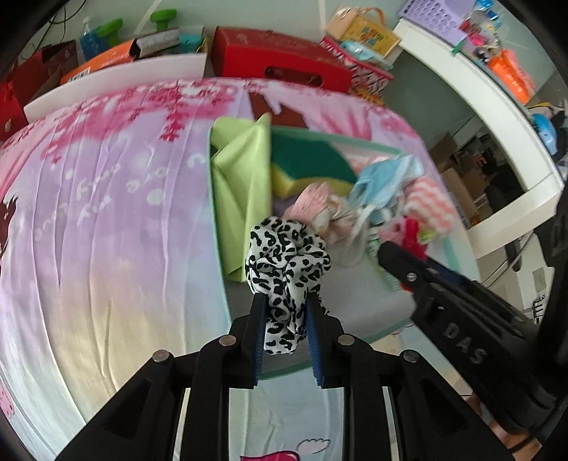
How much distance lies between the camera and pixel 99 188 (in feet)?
0.524

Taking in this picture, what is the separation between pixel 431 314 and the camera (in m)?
0.068

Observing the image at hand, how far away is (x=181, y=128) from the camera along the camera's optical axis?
219 mm

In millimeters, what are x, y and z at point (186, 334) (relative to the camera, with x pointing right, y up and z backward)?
(-73, -69, -144)

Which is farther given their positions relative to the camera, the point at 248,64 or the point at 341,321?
the point at 248,64

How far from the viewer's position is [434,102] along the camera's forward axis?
843 millimetres

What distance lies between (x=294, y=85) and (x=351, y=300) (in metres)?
0.389

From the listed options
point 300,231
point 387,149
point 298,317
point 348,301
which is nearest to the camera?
point 298,317

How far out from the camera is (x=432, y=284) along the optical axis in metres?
0.082

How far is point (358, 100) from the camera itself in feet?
1.300

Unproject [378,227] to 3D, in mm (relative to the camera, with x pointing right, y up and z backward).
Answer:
(87, 15, -186)

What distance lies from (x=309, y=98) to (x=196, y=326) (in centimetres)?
38.7

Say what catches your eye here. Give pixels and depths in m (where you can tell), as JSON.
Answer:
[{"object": "white board", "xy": [117, 82]}, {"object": "leopard-print scrunchie", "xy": [288, 255], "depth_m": 0.122}, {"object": "teal-rimmed tray", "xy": [215, 213], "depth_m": 0.162}, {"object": "white shelf", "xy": [497, 117]}]

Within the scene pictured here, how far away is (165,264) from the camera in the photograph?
159 mm

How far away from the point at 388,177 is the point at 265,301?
16.1 cm

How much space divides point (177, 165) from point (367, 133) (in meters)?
0.318

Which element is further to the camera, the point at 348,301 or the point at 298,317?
the point at 348,301

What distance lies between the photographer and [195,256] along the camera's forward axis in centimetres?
17.0
